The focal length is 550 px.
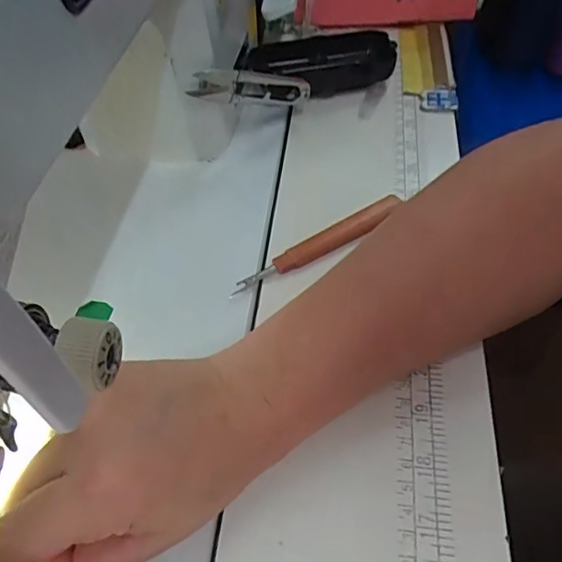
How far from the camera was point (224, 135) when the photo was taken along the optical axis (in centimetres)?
39.2

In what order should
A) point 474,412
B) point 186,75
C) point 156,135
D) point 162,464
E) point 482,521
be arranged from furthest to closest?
point 156,135 > point 186,75 > point 474,412 > point 482,521 > point 162,464

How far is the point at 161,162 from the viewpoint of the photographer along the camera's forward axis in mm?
387

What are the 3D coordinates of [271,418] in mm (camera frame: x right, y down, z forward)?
(-4, 58, 229)

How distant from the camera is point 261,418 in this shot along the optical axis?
227 millimetres

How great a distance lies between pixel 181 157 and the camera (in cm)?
38.5

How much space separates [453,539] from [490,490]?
28 mm

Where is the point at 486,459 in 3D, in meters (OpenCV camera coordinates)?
(0.092, 0.080, 0.246)

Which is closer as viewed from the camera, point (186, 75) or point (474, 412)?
point (474, 412)

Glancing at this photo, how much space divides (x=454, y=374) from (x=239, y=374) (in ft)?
0.365

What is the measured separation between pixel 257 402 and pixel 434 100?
30.2cm

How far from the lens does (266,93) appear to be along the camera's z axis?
0.379 m

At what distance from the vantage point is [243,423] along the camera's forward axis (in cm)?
22.2

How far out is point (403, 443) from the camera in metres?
0.252

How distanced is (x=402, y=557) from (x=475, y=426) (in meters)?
0.069

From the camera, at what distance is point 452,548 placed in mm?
224

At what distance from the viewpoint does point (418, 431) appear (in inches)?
10.11

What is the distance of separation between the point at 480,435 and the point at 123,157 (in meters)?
0.286

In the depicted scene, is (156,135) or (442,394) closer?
(442,394)

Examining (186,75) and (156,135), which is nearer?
(186,75)

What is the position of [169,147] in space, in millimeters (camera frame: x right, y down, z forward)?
(-76, -91, 376)

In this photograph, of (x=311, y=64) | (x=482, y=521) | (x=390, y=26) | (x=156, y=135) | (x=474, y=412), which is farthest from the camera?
(x=390, y=26)

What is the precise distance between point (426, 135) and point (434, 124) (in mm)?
15
